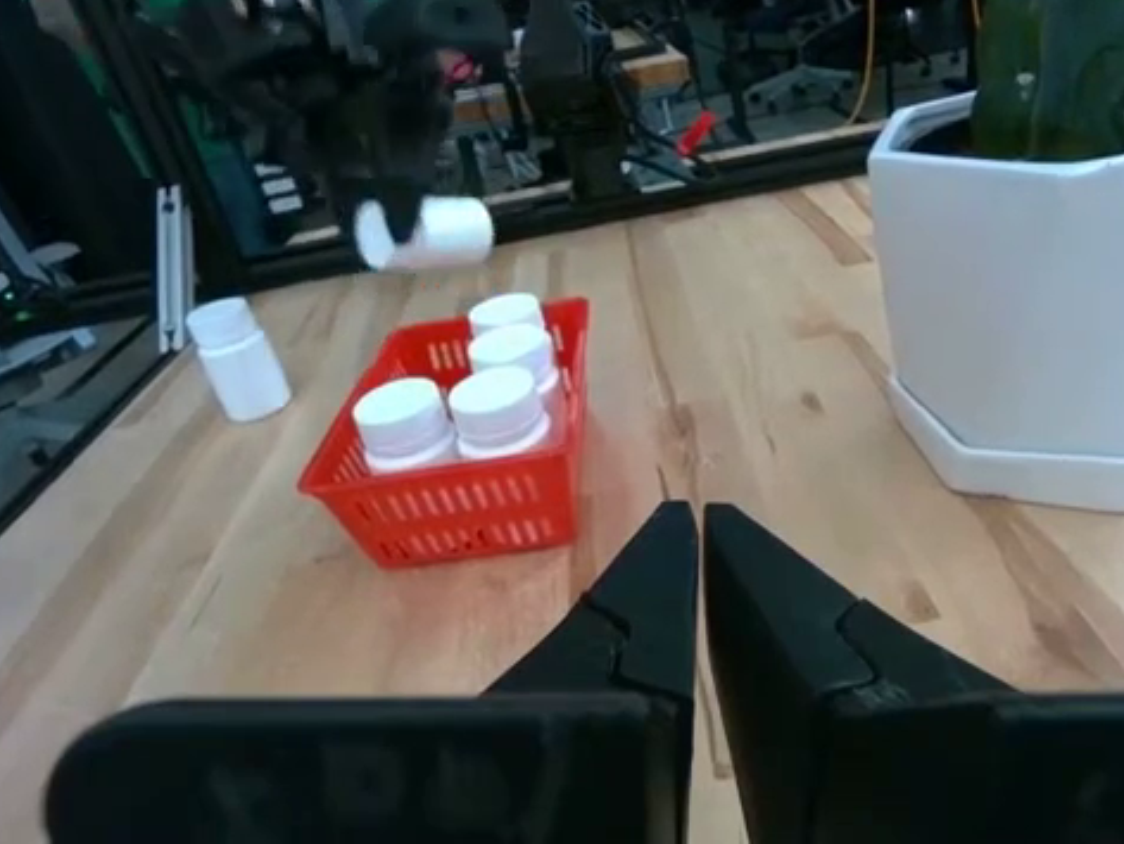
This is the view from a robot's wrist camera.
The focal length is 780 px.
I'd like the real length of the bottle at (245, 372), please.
Around 76mm long.
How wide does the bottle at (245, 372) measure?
Something like 42mm.
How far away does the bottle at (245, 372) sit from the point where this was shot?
The depth is 480mm.
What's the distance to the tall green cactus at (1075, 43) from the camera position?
Roughly 244mm.
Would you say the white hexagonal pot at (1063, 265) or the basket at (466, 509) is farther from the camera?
The basket is further.
